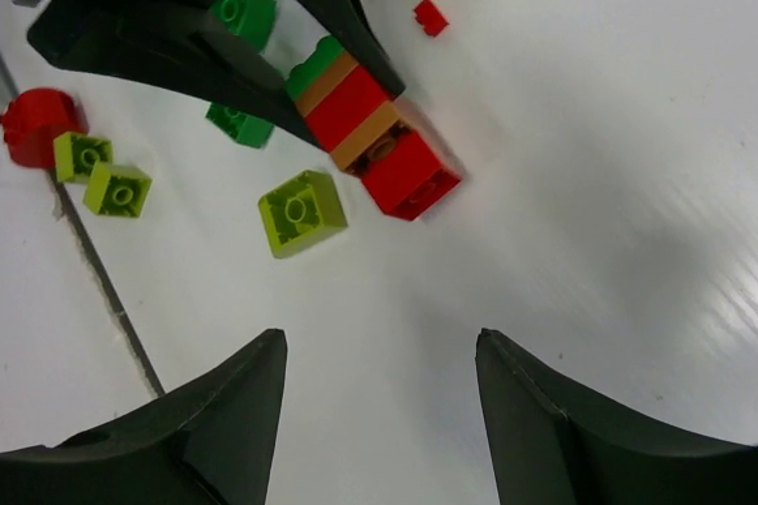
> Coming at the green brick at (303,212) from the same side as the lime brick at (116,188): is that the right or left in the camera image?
left
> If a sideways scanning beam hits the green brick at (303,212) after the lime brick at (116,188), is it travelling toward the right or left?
right
